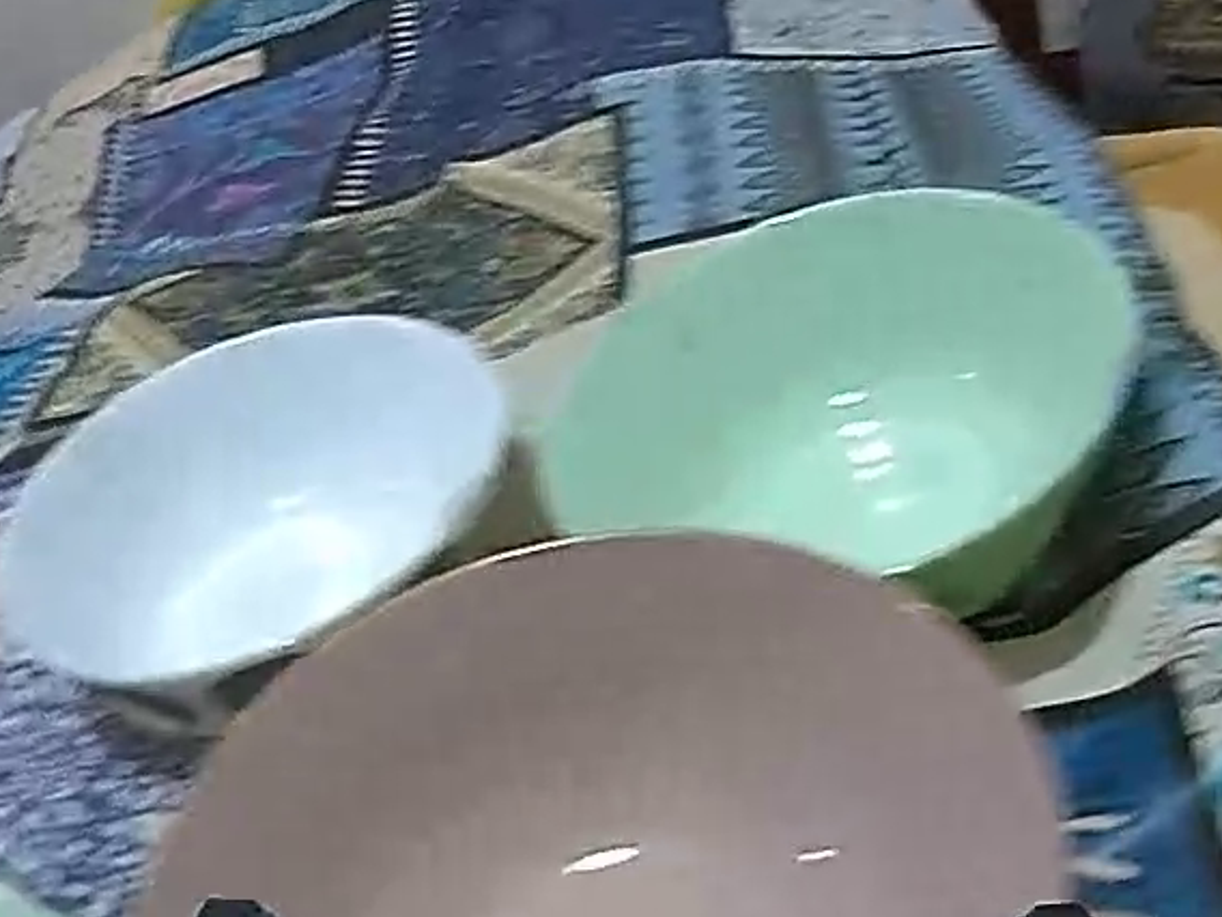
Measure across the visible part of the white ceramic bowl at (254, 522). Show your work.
Physical size ~ 14.7 cm
Edge pixels: (0, 631), (495, 369)
Apparent size = sqrt((495 - 0)**2 + (631 - 369)**2) = 560 px
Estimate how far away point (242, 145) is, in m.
0.758
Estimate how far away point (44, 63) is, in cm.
148.4
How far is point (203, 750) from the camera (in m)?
0.318
